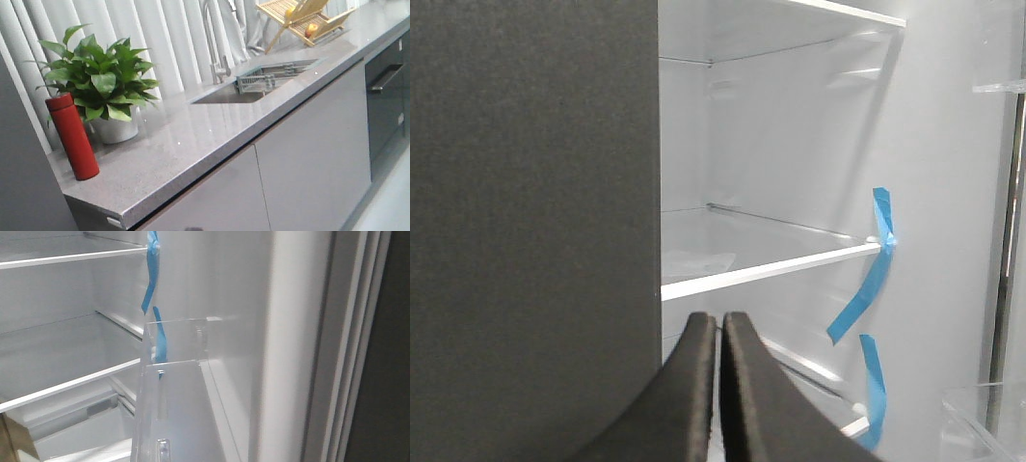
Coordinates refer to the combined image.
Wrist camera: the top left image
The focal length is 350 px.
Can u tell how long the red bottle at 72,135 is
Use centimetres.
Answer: 23.0 cm.
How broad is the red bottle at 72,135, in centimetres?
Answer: 6.4 cm.
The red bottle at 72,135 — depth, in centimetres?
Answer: 89.6 cm.
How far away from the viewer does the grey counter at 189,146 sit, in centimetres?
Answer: 99.4 cm.
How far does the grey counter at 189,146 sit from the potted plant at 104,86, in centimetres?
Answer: 29.6 cm.
